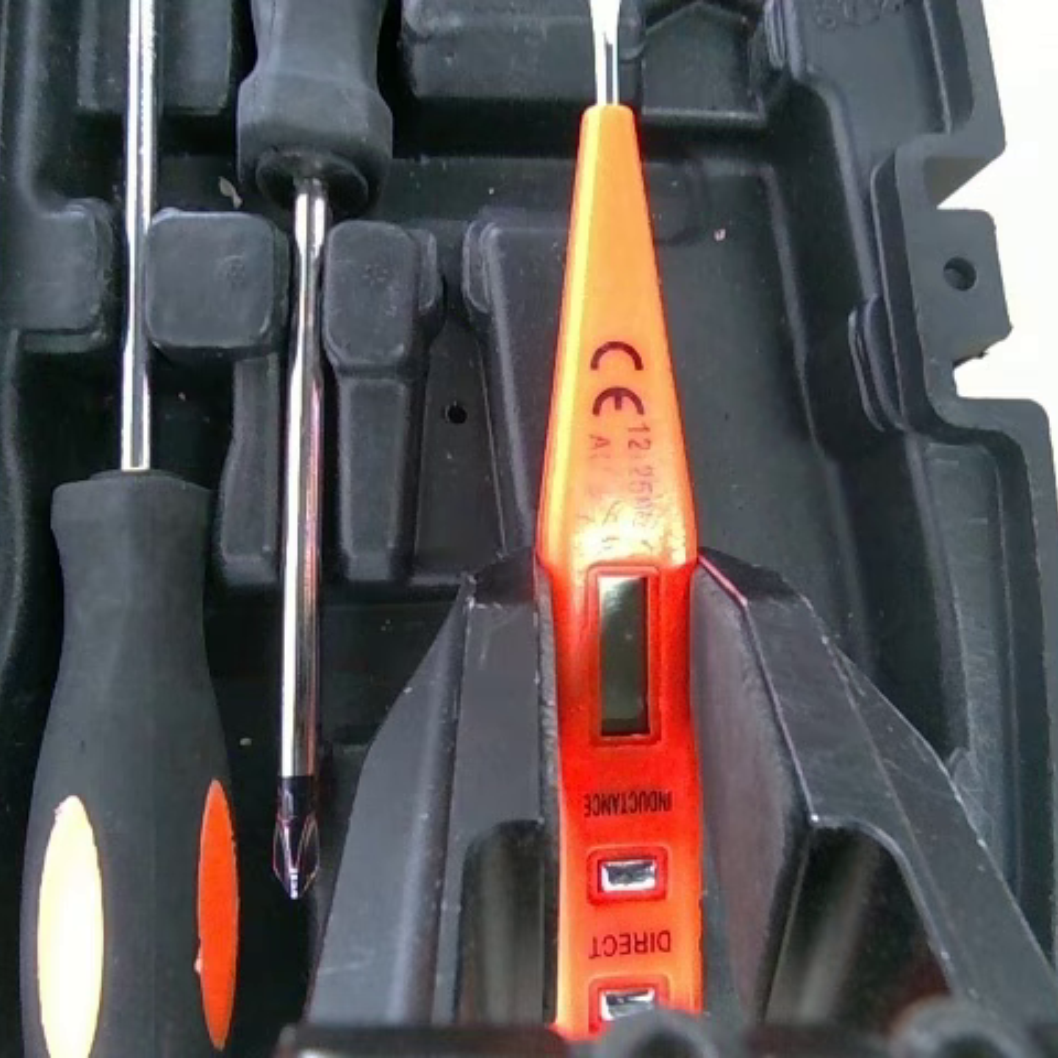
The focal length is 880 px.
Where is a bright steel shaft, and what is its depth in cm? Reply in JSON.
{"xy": [296, 832], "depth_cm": 10.8}
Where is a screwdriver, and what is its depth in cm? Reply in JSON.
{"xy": [616, 549], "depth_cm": 9.1}
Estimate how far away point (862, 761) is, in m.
0.065
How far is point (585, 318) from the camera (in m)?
0.093
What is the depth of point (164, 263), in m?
0.115
